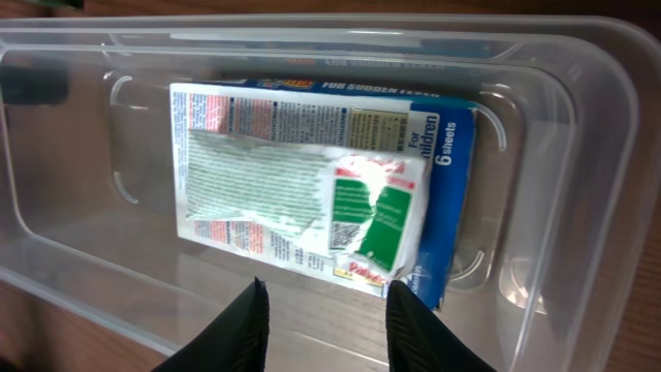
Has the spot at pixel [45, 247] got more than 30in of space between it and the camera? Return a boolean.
False
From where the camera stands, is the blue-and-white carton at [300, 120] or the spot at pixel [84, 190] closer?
The blue-and-white carton at [300, 120] is closest.
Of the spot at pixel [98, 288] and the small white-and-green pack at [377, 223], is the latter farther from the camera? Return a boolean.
False
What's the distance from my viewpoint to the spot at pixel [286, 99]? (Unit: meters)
Somewhere near 0.170m.
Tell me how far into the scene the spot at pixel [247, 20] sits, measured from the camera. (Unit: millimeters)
204mm or so.
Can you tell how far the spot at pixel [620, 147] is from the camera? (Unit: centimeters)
About 14.9cm.
